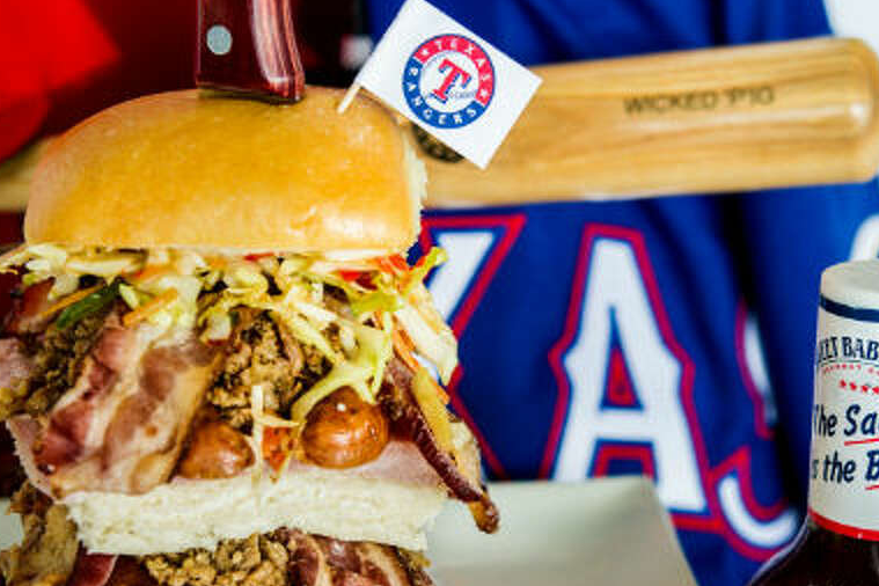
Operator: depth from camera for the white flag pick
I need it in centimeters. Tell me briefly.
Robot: Looks like 61.2 centimeters.
